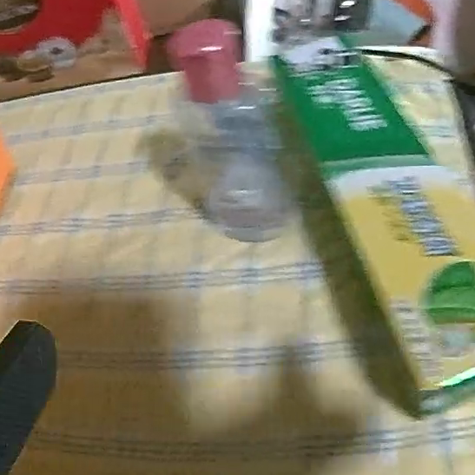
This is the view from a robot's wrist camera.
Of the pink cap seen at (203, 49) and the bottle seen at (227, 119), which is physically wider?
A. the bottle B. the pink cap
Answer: A
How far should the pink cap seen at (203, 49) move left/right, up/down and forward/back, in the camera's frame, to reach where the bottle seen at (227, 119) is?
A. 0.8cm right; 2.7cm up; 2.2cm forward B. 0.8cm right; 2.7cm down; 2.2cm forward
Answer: B
